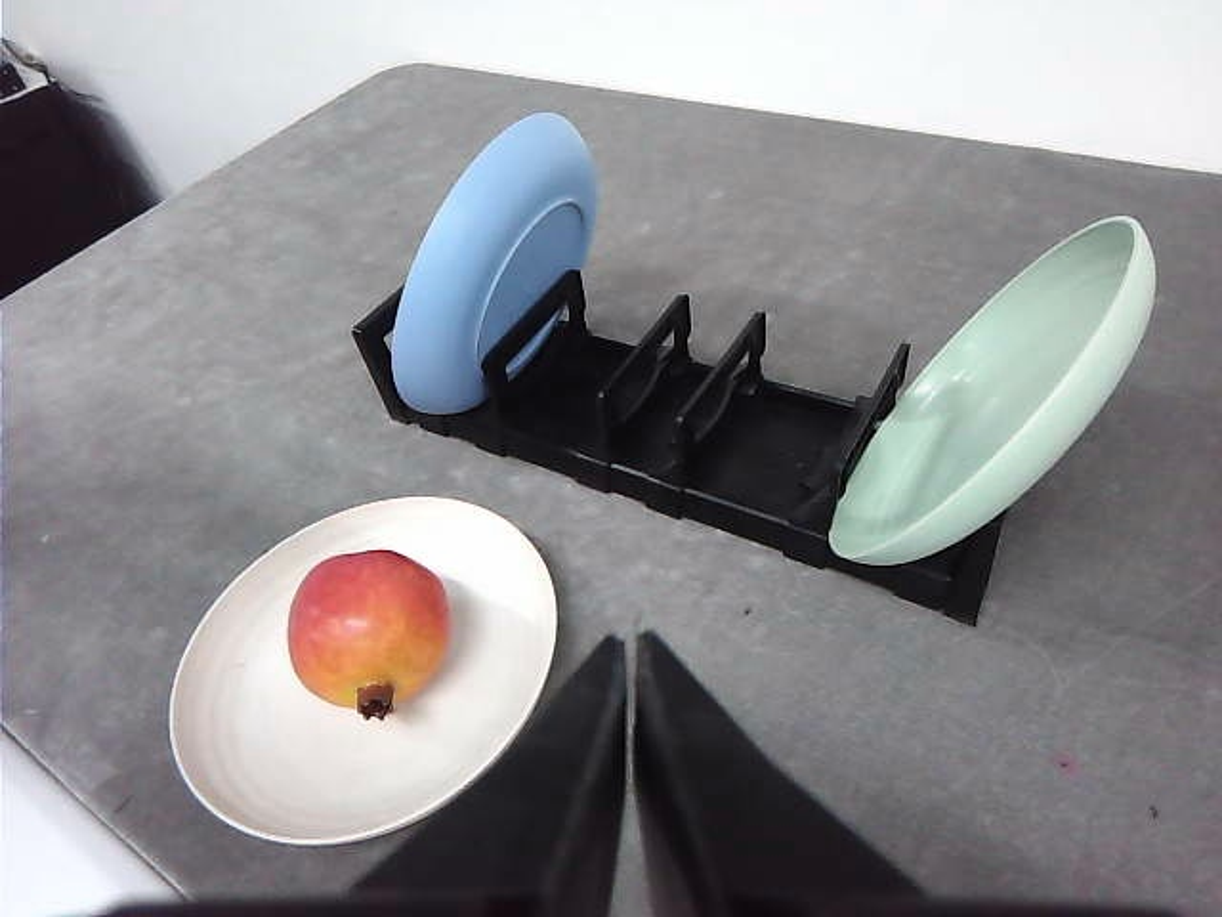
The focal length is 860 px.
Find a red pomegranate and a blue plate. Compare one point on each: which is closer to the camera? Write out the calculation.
Red pomegranate: pixel (367, 627), depth: about 40.8 cm
Blue plate: pixel (491, 258), depth: about 46.6 cm
Compare the depths: 40.8 < 46.6
Answer: red pomegranate
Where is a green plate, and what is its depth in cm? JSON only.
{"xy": [1003, 392], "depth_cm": 45.8}
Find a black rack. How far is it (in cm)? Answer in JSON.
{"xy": [686, 440], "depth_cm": 48.0}
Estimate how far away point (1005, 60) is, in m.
0.71
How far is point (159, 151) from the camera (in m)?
1.57
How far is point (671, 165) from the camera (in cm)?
80.7
